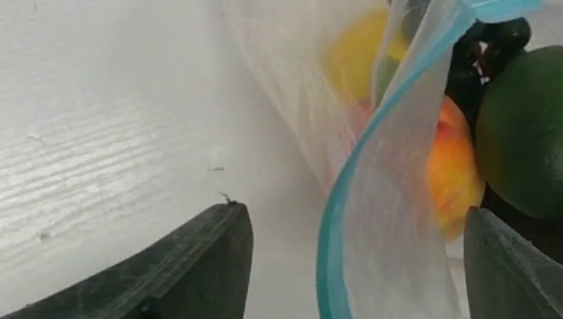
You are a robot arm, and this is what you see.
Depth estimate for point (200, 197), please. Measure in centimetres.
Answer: 35.1
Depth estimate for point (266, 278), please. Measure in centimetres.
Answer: 35.5
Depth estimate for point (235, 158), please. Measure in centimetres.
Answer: 35.8
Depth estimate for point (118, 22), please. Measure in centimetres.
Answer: 35.0
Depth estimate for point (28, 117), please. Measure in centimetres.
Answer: 33.4
